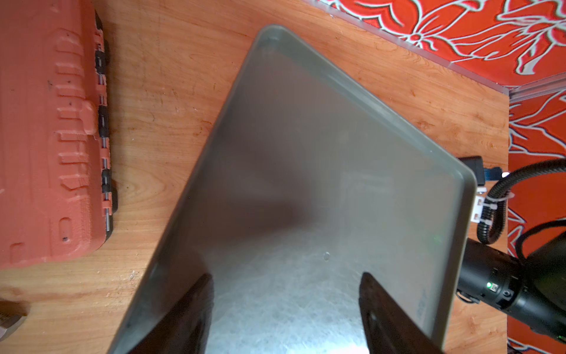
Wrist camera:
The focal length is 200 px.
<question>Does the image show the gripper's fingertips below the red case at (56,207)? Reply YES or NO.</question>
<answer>YES.</answer>
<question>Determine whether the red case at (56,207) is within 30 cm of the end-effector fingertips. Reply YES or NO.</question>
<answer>YES.</answer>
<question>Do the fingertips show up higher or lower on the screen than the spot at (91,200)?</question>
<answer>Lower.</answer>
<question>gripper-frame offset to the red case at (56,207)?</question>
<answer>Left: 21.9 cm; down: 2.5 cm; forward: 9.2 cm.</answer>
